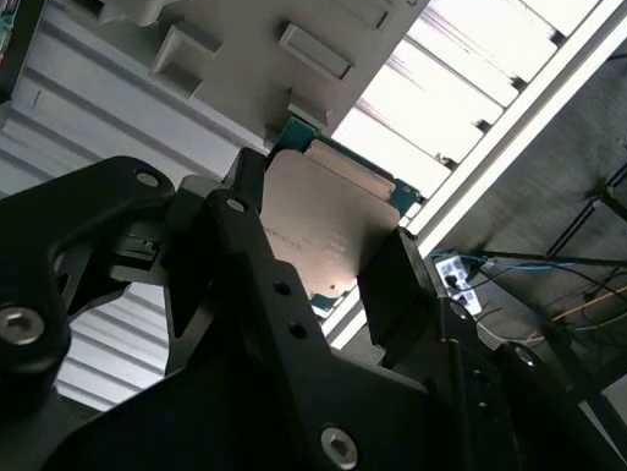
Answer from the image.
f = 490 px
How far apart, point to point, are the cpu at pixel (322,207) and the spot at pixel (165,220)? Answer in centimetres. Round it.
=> Somewhere around 5 cm.
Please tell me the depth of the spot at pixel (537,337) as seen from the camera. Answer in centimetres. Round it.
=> Looks like 158 cm.
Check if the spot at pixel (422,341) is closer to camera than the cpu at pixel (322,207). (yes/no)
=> yes
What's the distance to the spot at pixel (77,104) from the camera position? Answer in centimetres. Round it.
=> Approximately 38 cm.
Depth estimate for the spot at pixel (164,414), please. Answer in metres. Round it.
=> The spot at pixel (164,414) sits about 0.06 m away.
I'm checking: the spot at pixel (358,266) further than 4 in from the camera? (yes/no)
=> yes
